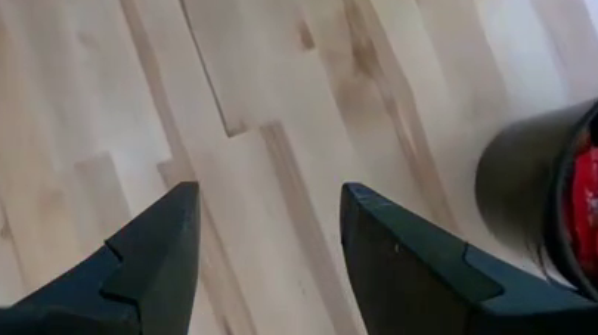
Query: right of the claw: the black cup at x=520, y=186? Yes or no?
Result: yes
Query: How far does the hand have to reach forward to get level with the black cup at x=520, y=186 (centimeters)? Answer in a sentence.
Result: The forward distance from the fingertips along the gripper's axis to the black cup at x=520, y=186 is 17.2 cm.
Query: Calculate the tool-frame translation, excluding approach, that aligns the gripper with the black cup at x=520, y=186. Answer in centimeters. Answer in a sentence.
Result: The alignment correction needed for the black cup at x=520, y=186 in the tool frame is 16.6 cm to the right and 8.3 cm down.
